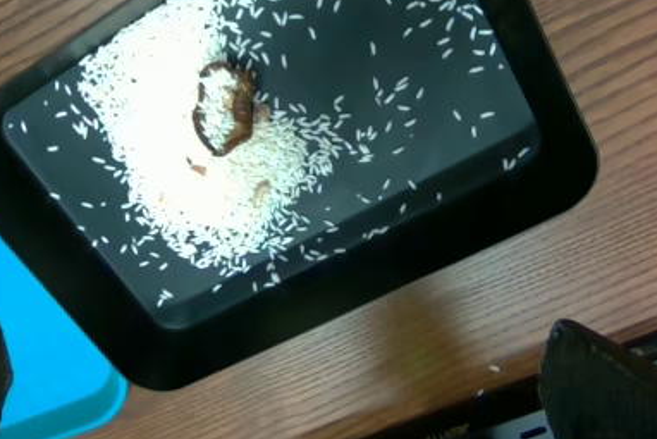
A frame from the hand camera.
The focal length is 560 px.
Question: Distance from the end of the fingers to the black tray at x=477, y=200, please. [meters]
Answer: 0.231 meters.

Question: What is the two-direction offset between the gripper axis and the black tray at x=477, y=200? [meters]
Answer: Right 0.108 meters; down 0.080 meters.

